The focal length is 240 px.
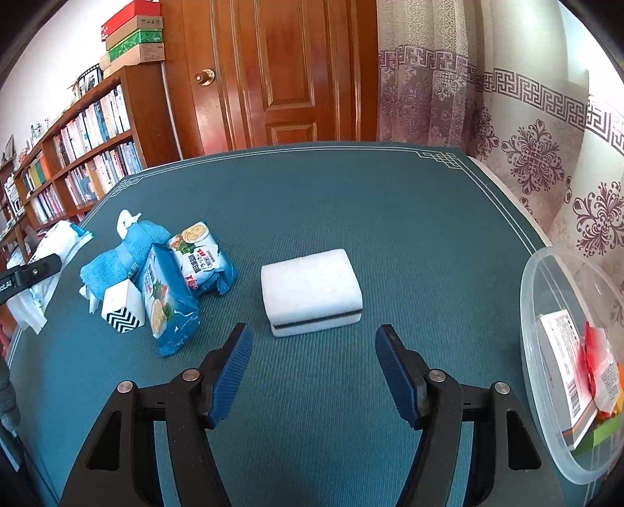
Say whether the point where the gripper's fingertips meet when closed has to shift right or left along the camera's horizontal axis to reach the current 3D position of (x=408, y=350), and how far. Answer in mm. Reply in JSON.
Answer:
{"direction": "right", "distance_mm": 38}

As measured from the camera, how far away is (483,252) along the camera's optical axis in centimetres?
19.4

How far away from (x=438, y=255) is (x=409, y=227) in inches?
1.70

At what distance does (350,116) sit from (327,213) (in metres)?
0.737

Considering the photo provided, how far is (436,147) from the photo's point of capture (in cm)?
38.6

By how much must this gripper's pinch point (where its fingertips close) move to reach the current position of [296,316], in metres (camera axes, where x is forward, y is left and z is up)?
(0.011, 0.011, 0.006)

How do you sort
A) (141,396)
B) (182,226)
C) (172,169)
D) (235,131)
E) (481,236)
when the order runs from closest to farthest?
(141,396) → (481,236) → (182,226) → (172,169) → (235,131)

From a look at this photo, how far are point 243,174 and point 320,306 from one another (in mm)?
269

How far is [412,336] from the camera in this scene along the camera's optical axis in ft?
0.482

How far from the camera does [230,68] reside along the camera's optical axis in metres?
0.625

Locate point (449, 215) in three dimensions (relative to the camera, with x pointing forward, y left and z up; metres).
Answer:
(0.235, -0.153, 0.054)

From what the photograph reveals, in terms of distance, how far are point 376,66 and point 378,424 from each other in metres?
0.963

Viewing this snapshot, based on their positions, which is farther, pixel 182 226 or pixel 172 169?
pixel 172 169

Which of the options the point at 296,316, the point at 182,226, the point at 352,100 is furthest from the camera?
the point at 352,100

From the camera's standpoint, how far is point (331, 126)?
2.637 ft

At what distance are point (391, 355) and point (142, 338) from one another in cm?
18.6

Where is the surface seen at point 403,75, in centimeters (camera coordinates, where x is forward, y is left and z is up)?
(34.7, -18.1, 38.1)

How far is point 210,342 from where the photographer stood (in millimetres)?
153

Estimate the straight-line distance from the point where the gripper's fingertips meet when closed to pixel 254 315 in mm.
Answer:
58

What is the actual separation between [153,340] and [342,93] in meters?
0.911

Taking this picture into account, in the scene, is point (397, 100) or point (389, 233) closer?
point (389, 233)

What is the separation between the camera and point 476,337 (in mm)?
138

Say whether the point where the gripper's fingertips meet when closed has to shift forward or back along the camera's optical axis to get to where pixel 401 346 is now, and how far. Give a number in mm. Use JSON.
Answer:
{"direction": "back", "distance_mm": 37}

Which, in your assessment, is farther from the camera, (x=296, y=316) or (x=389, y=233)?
(x=389, y=233)

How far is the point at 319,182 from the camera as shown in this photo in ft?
0.965

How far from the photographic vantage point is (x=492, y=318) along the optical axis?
5.75 inches

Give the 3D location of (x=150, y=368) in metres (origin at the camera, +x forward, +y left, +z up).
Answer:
(0.136, 0.121, -0.078)
